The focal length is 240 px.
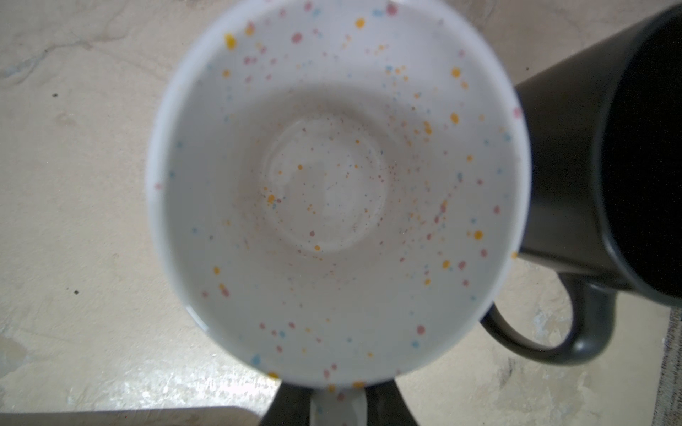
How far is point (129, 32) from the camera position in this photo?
131 millimetres

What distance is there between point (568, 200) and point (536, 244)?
25mm

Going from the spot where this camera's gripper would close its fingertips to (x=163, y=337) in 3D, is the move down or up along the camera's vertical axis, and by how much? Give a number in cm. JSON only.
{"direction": "down", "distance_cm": 2.1}

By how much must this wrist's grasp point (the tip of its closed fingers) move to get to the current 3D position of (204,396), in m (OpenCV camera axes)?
(-0.081, 0.059, 0.055)

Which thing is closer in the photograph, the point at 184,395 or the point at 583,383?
the point at 184,395

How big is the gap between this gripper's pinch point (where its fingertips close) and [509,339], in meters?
0.09

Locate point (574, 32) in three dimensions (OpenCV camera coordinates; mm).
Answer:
(164, -115, 166)

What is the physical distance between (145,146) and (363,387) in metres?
0.16

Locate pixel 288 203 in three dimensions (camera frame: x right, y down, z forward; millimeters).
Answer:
(-26, -3, 130)

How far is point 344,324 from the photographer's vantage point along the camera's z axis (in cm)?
7.7

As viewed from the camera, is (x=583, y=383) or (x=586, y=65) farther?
(x=583, y=383)

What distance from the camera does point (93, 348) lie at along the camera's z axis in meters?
0.14

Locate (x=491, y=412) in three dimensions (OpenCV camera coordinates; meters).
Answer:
(0.115, 0.141, 0.178)

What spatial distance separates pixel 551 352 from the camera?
0.10 meters

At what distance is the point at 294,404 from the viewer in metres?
0.06

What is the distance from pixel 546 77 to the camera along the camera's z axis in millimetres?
83

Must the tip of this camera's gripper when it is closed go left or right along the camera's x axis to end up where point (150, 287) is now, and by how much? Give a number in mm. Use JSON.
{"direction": "left", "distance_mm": 109}

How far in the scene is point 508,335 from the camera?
121 millimetres

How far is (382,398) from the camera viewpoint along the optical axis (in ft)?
0.20

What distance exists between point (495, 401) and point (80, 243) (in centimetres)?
29.0

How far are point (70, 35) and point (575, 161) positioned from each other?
23.0cm

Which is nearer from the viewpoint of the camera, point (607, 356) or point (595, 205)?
point (595, 205)

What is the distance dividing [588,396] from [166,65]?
0.37 m

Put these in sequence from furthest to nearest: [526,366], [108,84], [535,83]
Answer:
[526,366]
[108,84]
[535,83]

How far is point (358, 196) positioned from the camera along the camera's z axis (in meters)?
0.13

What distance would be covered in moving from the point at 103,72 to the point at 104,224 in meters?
0.08

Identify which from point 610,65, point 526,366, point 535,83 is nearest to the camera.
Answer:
point 610,65
